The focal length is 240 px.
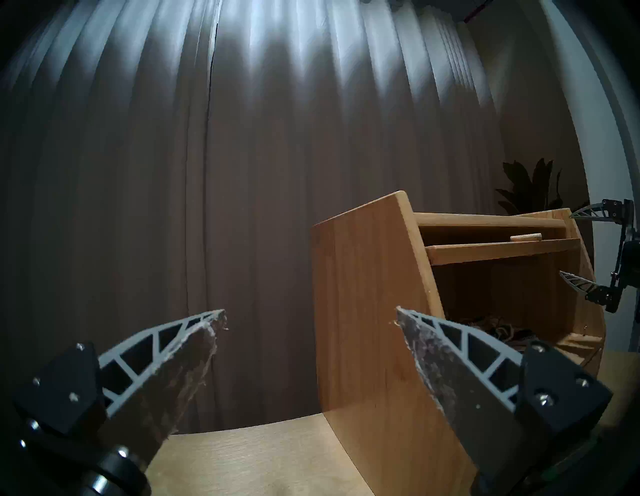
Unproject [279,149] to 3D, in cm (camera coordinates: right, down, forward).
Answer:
(-16.3, -42.8, 105.4)

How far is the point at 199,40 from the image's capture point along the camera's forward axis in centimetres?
96.2

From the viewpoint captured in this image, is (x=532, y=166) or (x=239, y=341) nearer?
(x=239, y=341)

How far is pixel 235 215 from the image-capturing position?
3.175ft

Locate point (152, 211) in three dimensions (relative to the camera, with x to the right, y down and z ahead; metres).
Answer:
(-0.621, -0.134, 0.867)

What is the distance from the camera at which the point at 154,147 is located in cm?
88.4

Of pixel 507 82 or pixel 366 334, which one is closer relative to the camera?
pixel 366 334

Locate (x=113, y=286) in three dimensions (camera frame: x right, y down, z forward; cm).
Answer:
(-75.1, 14.8, 80.3)

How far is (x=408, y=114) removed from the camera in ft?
4.216

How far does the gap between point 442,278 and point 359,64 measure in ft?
4.122

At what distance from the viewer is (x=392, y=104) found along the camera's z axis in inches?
50.76

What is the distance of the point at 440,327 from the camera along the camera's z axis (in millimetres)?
85

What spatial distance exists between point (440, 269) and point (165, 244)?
92.4cm

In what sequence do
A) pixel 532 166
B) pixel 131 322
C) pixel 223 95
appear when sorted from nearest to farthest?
pixel 131 322 < pixel 223 95 < pixel 532 166

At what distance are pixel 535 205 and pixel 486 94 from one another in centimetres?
100.7

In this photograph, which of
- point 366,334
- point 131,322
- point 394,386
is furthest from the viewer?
point 131,322

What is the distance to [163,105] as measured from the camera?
0.903m

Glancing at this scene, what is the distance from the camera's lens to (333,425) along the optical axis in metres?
0.402

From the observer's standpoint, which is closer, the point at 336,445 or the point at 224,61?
the point at 336,445

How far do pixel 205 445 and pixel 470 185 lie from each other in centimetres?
164.3

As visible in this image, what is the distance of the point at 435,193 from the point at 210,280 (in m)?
1.200

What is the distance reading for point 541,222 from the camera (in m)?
0.318

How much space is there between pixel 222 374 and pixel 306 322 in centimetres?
38.2
